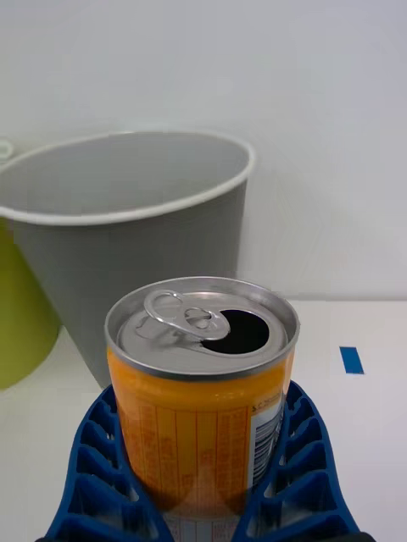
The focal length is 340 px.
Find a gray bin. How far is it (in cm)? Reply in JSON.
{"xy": [127, 246], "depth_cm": 19.9}
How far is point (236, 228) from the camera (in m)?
0.25
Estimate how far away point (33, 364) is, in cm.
39.2
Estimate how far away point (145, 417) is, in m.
0.08
